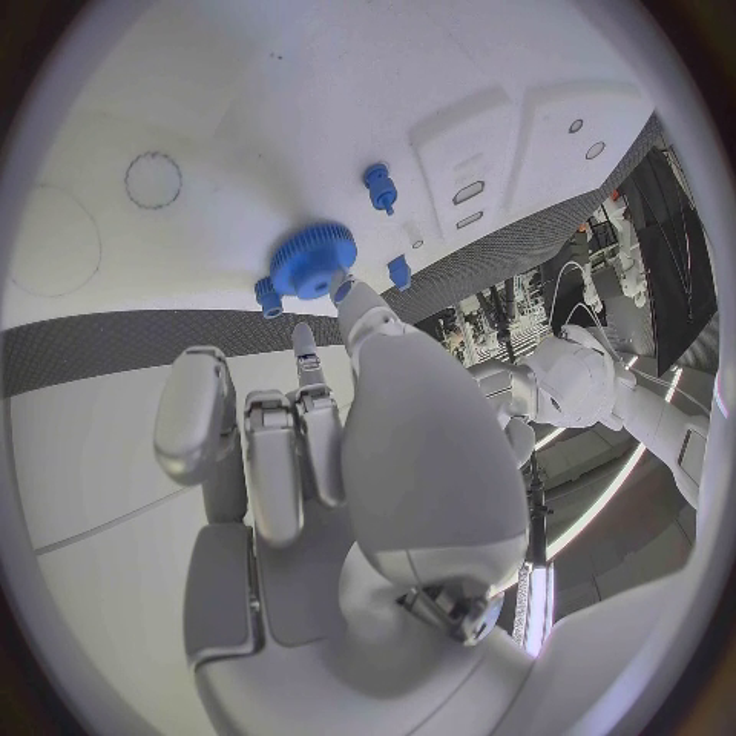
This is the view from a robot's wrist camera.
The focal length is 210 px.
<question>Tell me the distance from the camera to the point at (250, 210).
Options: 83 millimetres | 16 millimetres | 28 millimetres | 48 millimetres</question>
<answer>83 millimetres</answer>
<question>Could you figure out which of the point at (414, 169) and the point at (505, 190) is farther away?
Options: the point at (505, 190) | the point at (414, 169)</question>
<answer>the point at (505, 190)</answer>
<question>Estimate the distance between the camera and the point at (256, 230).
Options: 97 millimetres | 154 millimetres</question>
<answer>97 millimetres</answer>
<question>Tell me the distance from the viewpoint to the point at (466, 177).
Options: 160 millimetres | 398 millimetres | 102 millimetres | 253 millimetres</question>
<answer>102 millimetres</answer>
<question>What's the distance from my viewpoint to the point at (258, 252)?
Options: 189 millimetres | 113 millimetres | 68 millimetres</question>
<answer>113 millimetres</answer>
